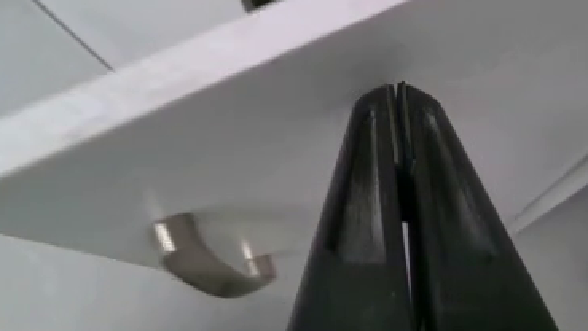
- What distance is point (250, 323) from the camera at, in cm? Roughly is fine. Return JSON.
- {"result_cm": 97}
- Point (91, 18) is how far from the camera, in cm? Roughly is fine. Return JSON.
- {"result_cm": 54}
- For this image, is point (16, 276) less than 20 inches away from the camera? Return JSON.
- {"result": false}
